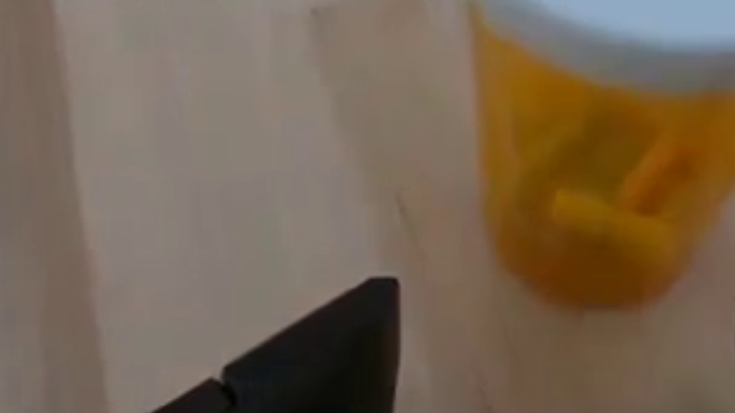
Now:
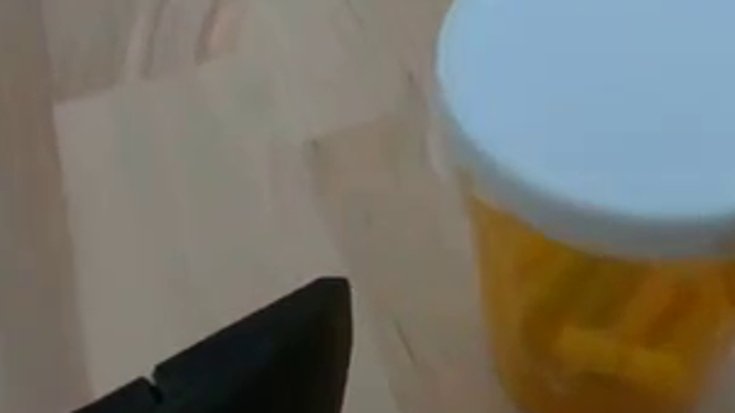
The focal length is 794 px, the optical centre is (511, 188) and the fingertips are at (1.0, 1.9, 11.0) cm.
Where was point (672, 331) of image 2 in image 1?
[663, 197]
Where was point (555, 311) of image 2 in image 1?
[550, 177]
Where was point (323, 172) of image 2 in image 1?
[325, 40]
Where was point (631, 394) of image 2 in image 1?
[620, 253]
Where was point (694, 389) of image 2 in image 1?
[681, 254]
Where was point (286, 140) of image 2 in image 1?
[289, 8]
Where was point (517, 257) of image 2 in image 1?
[517, 107]
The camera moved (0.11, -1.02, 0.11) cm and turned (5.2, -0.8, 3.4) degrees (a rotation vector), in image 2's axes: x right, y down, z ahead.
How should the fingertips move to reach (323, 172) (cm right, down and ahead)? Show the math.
Same point in image 1: (325, 40)
Lens distortion: small
Corrected for the turn = (325, 40) rotated by (-5.2, 0.8, -3.4) degrees = (333, 125)
Disparity in y = 125 - 172 = -47 px
Pixels from centre = 125 - 188 = -63 px
Depth = (focal length · move down - pixels from centre · move ahead) / disparity = (794 · (-1.02) - (-63) · 0.11) / (-47) = (-809.88 - (-6.93)) / (-47) = -802.95 / (-47) = 17.1 cm
Right of the camera = (x - centre x) · depth / focal length = (323 - 511) · 17.1 / 794 = -4.0 cm
Down from the camera = (y - centre y) · depth / focal length = (172 - 188) · 17.1 / 794 = -0.3 cm
Offset = (right, down, depth) - fingertips = (-4.0, -0.3, 17.1) - (1.0, 1.9, 11.0) = (-5.0, -2.2, 6.1) cm
Would closing now pinch that exact spot? no
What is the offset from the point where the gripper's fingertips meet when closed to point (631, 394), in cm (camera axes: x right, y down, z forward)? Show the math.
Same point in image 1: (620, 253)
Lens distortion: small
Corrected for the turn = (620, 253) rotated by (-5.2, 0.8, -3.4) degrees = (638, 319)
Disparity in y = 319 - 394 = -75 px
Pixels from centre = 319 - 188 = 131 px
Depth = (focal length · move down - pixels from centre · move ahead) / disparity = (794 · (-1.02) - 131 · 0.11) / (-75) = (-809.88 - 14.41) / (-75) = -824.29 / (-75) = 11.0 cm
Right of the camera = (x - centre x) · depth / focal length = (631 - 511) · 11.0 / 794 = 1.7 cm
Down from the camera = (y - centre y) · depth / focal length = (394 - 188) · 11.0 / 794 = 2.9 cm
Offset = (right, down, depth) - fingertips = (1.7, 2.9, 11.0) - (1.0, 1.9, 11.0) = (0.7, 1.0, 0.0) cm
Would closing now pinch that exact spot? yes
